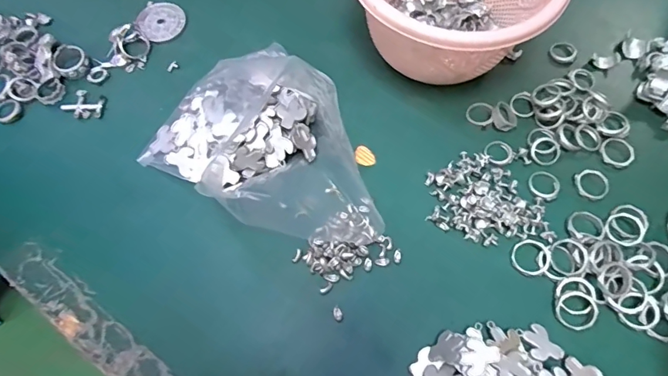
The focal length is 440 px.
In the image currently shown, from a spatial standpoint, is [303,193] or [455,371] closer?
[455,371]

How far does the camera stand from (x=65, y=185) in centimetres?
33.5

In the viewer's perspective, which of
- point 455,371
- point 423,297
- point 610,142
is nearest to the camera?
point 455,371

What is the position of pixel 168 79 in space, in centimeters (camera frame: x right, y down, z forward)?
(-14.1, -9.3, 37.4)

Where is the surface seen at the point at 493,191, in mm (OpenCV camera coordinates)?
(114, 2, 315)

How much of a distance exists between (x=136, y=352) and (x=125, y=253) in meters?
0.070

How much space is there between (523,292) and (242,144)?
219 mm

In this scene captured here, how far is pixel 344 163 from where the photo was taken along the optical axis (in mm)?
335

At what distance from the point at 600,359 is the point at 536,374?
0.047 metres

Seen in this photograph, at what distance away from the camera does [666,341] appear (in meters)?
0.279

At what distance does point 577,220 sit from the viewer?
0.311 metres

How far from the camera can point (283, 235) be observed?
310 mm

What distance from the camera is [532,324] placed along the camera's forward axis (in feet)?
0.942

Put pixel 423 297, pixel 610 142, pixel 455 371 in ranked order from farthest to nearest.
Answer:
pixel 610 142 > pixel 423 297 > pixel 455 371

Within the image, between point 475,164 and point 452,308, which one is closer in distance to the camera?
point 452,308

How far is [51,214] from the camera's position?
32.6cm

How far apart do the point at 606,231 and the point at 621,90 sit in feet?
0.426

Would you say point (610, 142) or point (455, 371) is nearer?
point (455, 371)

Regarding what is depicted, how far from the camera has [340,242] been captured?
30.6cm

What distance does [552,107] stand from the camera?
0.337m

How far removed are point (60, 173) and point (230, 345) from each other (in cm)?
18.9

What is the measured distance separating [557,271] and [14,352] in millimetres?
1072

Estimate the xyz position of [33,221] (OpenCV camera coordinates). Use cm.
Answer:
(-22.2, 2.4, 32.5)
